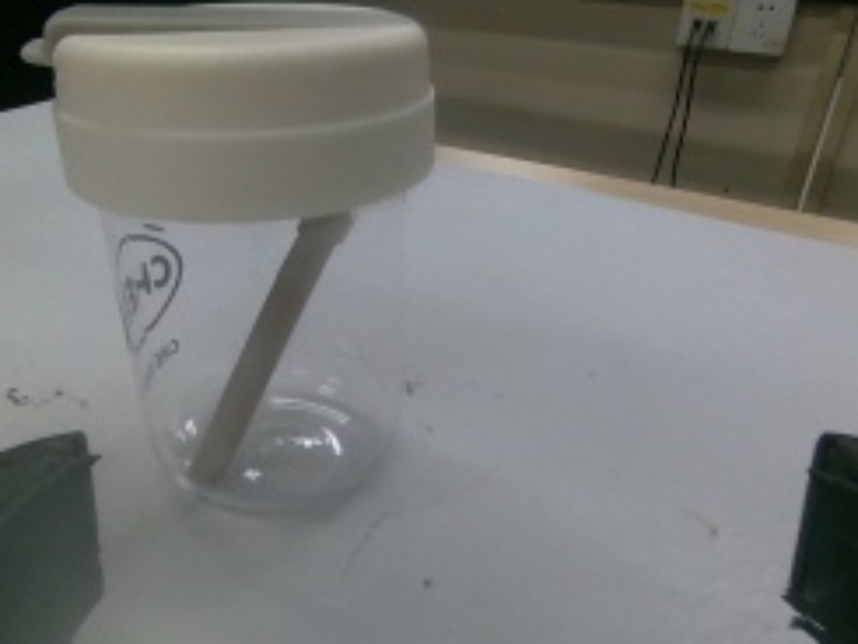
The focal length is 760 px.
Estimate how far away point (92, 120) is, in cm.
14.3
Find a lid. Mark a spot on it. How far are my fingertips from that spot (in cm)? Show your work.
Where the fingertips would meet: pixel (437, 456), depth ~ 11.2 cm
Lid: pixel (246, 110), depth ~ 13.4 cm
Forward = object depth - fingertip depth = 13.4 - 11.2 = 2.2 cm
Right of the fingertips ~ -3.2 cm
Down from the fingertips ~ -6.0 cm
Total distance = sqrt(forward**2 + right**2 + down**2) = sqrt(2.2**2 + (-3.2)**2 + (-6.0)**2) = 7.1 cm
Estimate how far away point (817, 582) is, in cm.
8.2
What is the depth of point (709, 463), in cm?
22.4
